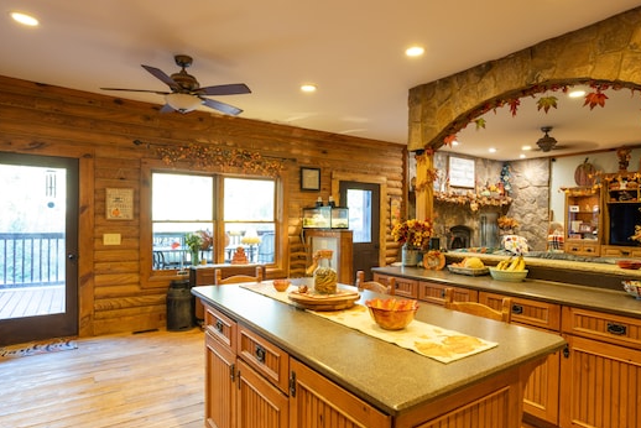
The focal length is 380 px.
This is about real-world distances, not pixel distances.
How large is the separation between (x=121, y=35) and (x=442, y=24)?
240 centimetres

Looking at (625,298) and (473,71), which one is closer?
(625,298)

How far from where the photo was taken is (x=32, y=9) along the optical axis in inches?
105

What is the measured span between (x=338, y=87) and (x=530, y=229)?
19.9 feet

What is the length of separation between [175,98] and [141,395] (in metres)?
2.41

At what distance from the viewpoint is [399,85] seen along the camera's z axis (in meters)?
4.05

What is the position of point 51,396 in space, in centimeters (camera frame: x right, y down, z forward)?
(-207, 141, 297)

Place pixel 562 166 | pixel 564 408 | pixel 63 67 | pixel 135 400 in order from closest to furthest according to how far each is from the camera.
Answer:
pixel 564 408 → pixel 135 400 → pixel 63 67 → pixel 562 166

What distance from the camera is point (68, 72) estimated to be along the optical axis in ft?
12.5

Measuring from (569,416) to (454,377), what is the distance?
5.65 feet

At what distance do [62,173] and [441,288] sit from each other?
422 centimetres

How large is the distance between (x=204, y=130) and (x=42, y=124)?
1.73m

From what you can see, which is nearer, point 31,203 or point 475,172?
point 31,203

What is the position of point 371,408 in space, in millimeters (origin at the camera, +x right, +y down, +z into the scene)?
(149, 564, 1091)

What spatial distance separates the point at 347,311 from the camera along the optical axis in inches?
78.8

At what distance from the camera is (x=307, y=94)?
4415mm

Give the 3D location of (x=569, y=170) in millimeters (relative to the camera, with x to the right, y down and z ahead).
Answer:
(4963, -867, 7560)

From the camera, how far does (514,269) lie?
10.2 feet

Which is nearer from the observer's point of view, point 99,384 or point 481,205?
point 99,384

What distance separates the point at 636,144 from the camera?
6582 millimetres

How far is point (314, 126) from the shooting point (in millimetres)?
5926

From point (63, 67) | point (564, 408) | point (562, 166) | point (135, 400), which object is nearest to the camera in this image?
point (564, 408)

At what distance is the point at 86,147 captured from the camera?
4.41m
